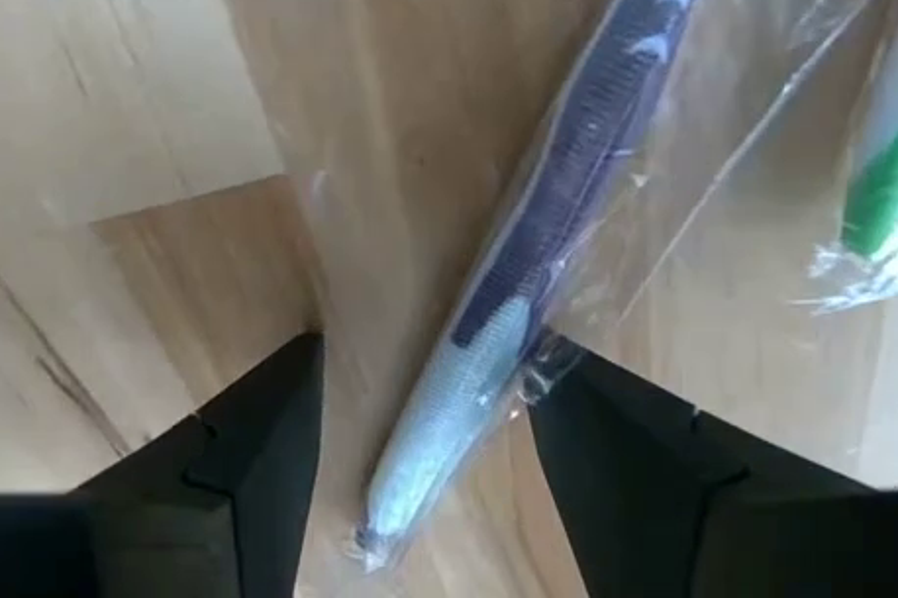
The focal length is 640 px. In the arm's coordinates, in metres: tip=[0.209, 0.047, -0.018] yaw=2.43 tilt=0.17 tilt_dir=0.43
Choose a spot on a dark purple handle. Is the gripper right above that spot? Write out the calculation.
Dark purple handle: pixel (602, 118)
Where the gripper would land: (436, 353)
Error right in the image ≈ 0.016 m
Error up in the image ≈ 0.047 m
Image right, in the arm's axes = (cos(yaw), sin(yaw)) = (cos(2.43), sin(2.43)) = (-0.757, 0.653)
Image up, in the arm's axes = (-sin(yaw), cos(yaw)) = (-0.653, -0.757)
Move = error right × image right + error up × image up = 0.016 × (-0.757, 0.653) + 0.047 × (-0.653, -0.757) = (-0.043, -0.025) m
Target = tip + move = (0.209, 0.047) + (-0.043, -0.025) = (0.166, 0.022) m
Distance to move = √((-0.043)² + (-0.025)²) = 0.050 m
Lined up (within 0.02 m)? 0.050 ≥ 0.02, so no
